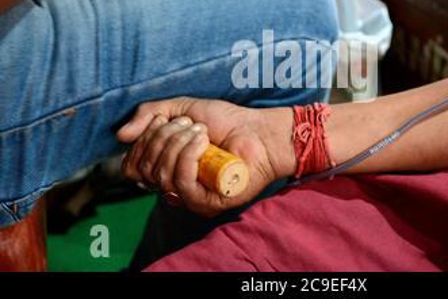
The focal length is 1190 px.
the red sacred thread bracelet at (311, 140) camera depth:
114.6 centimetres
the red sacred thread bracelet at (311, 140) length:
6.5 centimetres
